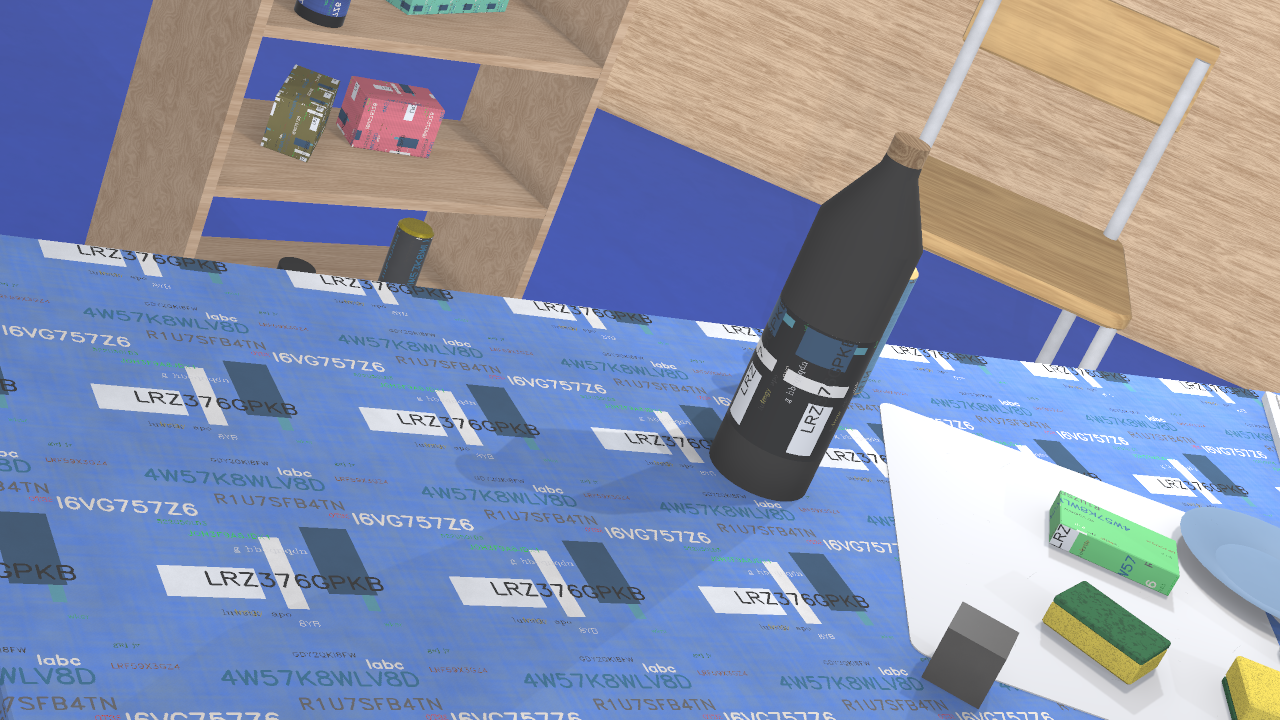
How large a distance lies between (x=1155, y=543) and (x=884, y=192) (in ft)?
1.52

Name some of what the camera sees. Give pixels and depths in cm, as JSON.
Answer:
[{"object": "sponge", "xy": [1106, 632], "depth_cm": 159.2}, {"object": "cube", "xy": [970, 655], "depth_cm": 146.3}]

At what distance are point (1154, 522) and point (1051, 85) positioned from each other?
107.61 inches

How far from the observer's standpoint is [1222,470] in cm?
205.1

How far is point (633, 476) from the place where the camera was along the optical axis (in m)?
1.59

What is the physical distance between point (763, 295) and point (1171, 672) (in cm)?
247.5

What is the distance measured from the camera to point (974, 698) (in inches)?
57.95

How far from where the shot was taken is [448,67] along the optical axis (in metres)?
4.54

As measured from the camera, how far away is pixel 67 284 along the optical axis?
4.981 feet

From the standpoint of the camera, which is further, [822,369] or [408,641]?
[822,369]

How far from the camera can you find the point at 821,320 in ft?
5.14

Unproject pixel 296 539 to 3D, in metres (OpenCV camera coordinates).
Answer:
(-0.229, 0.120, 1.342)

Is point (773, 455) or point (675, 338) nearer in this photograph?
point (773, 455)

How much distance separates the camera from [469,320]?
1715 mm

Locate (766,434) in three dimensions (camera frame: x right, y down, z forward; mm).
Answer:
(101, 60, 1612)

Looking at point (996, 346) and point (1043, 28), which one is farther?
point (996, 346)

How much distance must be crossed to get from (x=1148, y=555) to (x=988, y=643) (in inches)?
13.67

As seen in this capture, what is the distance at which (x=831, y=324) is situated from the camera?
1.56 metres
